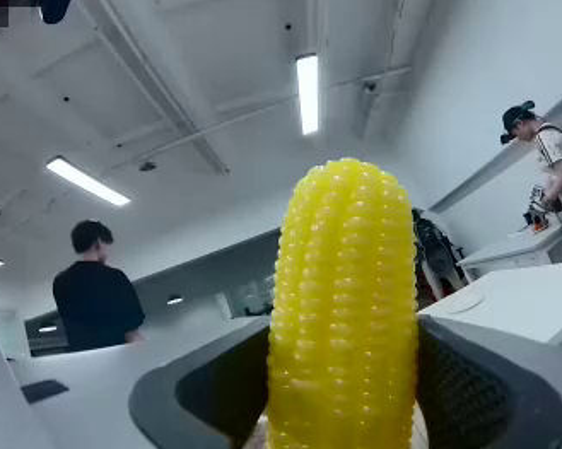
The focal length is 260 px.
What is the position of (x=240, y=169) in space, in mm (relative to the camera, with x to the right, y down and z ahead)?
(-706, -904, 4367)

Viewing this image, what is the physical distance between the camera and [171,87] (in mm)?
2470

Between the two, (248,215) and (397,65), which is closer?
(397,65)

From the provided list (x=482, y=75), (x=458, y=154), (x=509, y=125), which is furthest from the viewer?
(x=458, y=154)

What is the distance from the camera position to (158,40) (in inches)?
76.87

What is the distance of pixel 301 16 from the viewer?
2.063 meters

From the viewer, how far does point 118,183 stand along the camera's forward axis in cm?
402.9

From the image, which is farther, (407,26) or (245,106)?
(245,106)

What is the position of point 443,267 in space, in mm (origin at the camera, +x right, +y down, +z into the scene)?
(1983, 589, 2814)

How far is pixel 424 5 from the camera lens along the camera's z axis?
175.6cm

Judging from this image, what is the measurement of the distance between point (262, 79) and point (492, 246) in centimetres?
300.7

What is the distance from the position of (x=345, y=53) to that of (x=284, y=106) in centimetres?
109.0

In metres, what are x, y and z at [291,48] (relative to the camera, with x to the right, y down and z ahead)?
(0.033, -1.896, 2.453)

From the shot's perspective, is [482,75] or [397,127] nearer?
[482,75]

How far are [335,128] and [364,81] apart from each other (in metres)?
1.460

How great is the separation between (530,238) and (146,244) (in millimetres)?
5008

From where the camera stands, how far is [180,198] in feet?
14.497

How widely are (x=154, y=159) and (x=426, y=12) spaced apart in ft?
13.066

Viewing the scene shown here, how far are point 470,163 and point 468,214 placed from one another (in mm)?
848

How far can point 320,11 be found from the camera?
1.826 m

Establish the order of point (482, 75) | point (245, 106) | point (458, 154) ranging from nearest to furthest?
point (482, 75) < point (458, 154) < point (245, 106)

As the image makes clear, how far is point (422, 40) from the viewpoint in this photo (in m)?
2.120

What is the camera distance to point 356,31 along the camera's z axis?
225.8 cm
